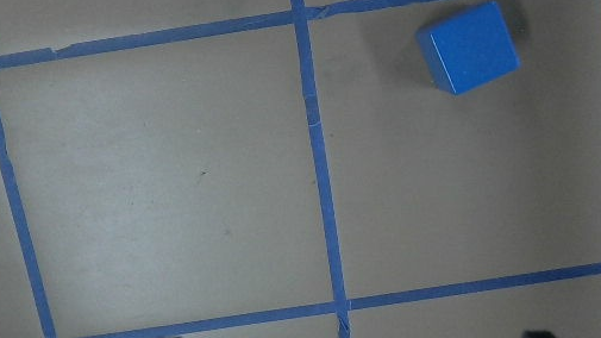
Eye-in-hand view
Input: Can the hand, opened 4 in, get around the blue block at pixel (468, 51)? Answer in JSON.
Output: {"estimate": true}
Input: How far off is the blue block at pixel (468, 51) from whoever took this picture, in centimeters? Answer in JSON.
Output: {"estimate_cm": 37.6}
